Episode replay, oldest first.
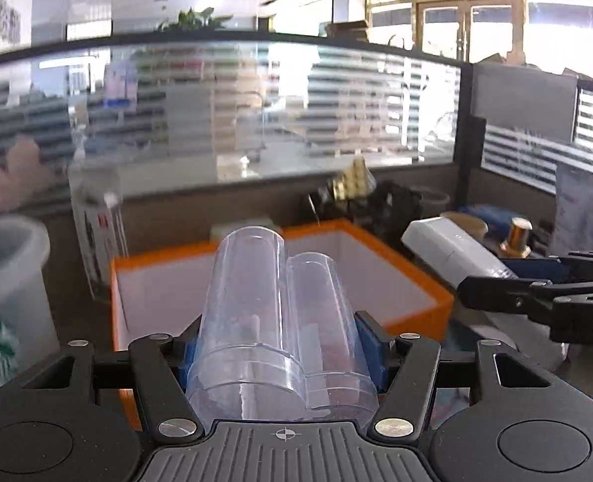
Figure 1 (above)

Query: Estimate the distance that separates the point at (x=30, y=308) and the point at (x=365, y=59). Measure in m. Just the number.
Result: 0.563
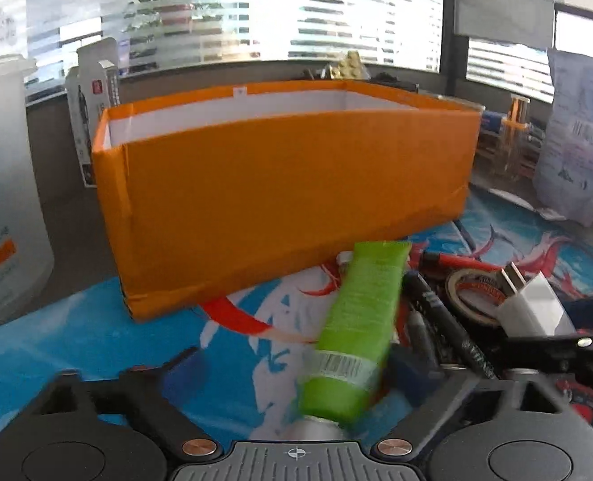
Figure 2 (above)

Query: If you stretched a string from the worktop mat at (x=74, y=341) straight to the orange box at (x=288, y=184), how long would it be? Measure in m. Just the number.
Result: 0.156
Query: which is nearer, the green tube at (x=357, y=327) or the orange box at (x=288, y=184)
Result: green tube
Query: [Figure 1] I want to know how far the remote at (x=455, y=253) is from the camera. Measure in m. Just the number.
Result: 0.205
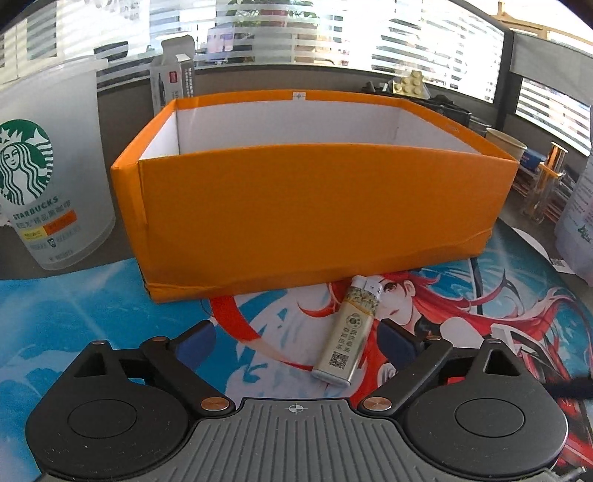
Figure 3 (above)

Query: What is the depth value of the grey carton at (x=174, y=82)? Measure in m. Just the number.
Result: 0.270
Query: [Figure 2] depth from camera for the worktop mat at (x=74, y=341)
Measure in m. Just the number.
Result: 0.160
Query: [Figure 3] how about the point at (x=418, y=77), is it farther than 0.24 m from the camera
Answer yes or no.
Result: Yes
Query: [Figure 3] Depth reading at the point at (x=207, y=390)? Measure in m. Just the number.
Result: 0.066
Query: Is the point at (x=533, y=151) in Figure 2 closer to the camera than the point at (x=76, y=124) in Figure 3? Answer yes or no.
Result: No
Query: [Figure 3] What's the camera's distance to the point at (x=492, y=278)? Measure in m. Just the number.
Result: 0.209
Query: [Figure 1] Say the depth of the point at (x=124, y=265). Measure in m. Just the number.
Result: 0.360
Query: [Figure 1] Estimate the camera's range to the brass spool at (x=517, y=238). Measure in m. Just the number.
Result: 0.432
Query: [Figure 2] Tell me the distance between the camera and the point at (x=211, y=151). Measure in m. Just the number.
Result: 0.151
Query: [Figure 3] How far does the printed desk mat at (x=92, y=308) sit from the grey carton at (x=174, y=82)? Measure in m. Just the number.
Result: 0.277
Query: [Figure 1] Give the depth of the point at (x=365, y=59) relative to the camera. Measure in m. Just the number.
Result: 0.539
